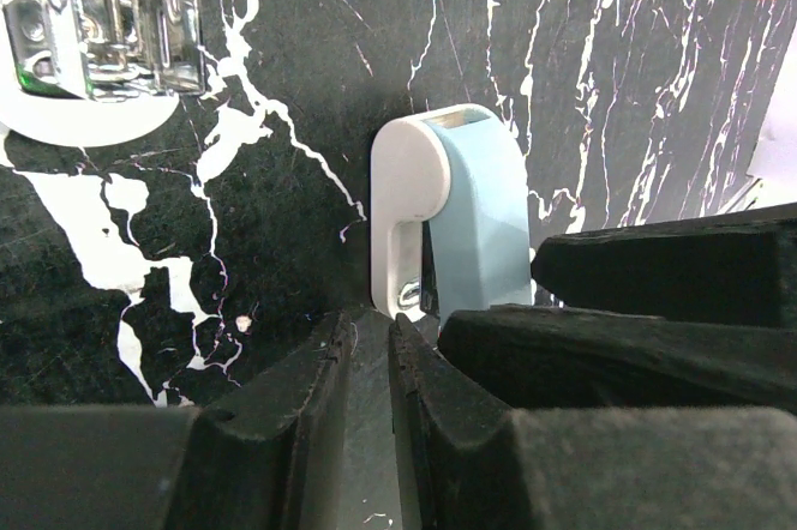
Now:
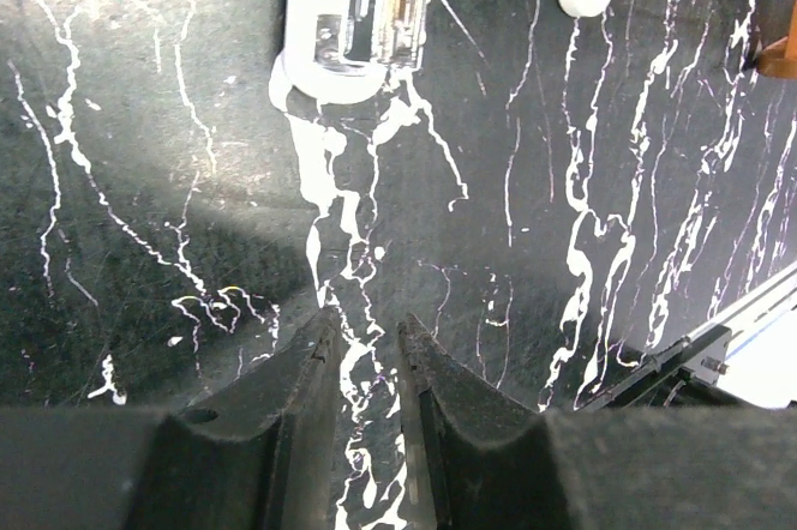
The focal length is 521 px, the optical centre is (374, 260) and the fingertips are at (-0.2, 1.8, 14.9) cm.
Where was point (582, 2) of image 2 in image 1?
out of view
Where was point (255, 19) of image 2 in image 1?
out of view
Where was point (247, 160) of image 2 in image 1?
out of view
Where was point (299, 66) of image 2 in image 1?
[5, 101]
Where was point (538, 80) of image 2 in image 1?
[449, 41]
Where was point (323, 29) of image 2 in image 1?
[28, 23]
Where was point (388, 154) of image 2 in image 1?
[228, 190]
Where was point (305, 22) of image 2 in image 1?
out of view
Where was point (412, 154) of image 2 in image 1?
[269, 181]
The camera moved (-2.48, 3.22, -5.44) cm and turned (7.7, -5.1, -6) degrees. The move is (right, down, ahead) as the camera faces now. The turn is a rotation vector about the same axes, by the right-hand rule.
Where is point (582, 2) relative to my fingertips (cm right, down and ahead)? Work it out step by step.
Match in image 1: out of view, so can't triangulate
Estimated depth ≈ 19.2 cm
Right of the camera ≈ 7.8 cm
Down from the camera ≈ -9.6 cm
From the fingertips = (right, down, depth) - fingertips = (7.8, -9.6, 19.2) - (-0.2, 1.8, 14.9) = (8.0, -11.4, 4.3) cm
Is that point where the fingertips would close? no
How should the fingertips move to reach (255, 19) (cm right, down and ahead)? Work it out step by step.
Match in image 1: out of view, so can't triangulate
Estimated depth ≈ 13.1 cm
Right of the camera = (x - centre x) × depth / focal length = (255 - 374) × 13.1 / 521 = -3.0 cm
Down from the camera = (y - centre y) × depth / focal length = (19 - 260) × 13.1 / 521 = -6.1 cm
From the fingertips = (right, down, depth) - fingertips = (-3.0, -6.1, 13.1) - (-0.2, 1.8, 14.9) = (-2.8, -7.9, -1.8) cm
Is that point where the fingertips would close? no
